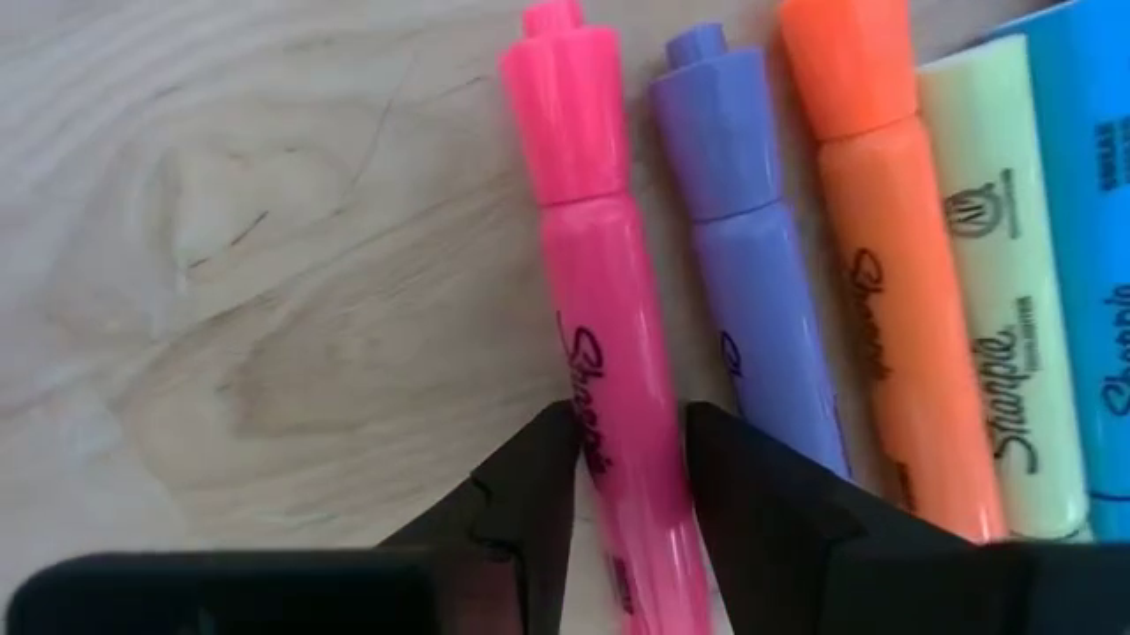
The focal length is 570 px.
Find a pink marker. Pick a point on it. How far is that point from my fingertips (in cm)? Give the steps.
Where the fingertips would meet: pixel (622, 423), depth ≈ 11.0 cm
Pink marker: pixel (601, 336), depth ≈ 9.0 cm
Forward = object depth − fingertip depth = 9.0 − 11.0 = -2.0 cm
Right of the fingertips ≈ -0.5 cm
Down from the fingertips ≈ -1.7 cm
Straight-line distance = √(forward² + right² + down²) = √((-2.0)² + (-0.5)² + (-1.7)²) = 2.7 cm
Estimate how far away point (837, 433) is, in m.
0.098
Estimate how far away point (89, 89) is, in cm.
8.7
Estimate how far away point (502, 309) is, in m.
0.103
